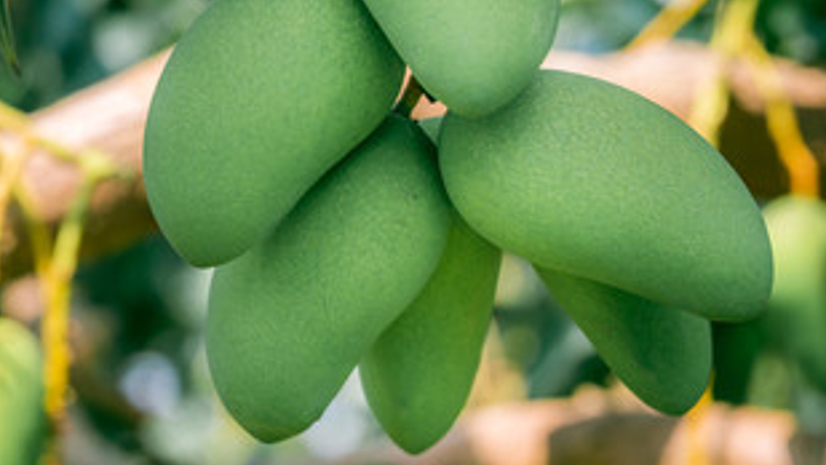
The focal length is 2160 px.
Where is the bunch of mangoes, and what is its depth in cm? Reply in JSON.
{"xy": [415, 196], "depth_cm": 64.2}
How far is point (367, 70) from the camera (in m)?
0.638
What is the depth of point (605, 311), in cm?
66.8
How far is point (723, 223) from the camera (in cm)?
62.4
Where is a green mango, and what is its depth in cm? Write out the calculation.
Position in the image: (610, 196)
Edges: (447, 121), (771, 268)
Apparent size = √((771 − 447)² + (268 − 121)²) = 356 px
Actual size ≈ 10.2 cm
Depth = focal length × actual size ÷ apparent size = 2160 × 10.2 ÷ 356 = 61.9 cm
